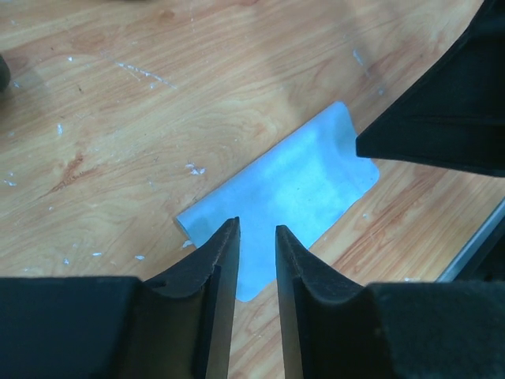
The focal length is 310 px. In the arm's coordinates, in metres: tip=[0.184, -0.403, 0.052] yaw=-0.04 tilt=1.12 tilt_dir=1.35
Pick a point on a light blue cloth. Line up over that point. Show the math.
Light blue cloth: at (301, 185)
Going straight down, the gripper lands at: (232, 235)
Error right in the image ≈ 0.046 m
Error up in the image ≈ 0.036 m
Image right, in the arm's axes = (cos(yaw), sin(yaw)) = (cos(-0.04), sin(-0.04)) = (0.999, -0.040)
Image up, in the arm's axes = (-sin(yaw), cos(yaw)) = (0.040, 0.999)
Move = error right * image right + error up * image up = 0.046 * (0.999, -0.040) + 0.036 * (0.040, 0.999) = (0.047, 0.034) m
New position = tip + move = (0.184, -0.403) + (0.047, 0.034) = (0.231, -0.369) m
Length of the move = sqrt(0.047^2 + 0.034^2) = 0.058 m
Lined up before the move (within 0.02 m)? 0.058 >= 0.02, so no
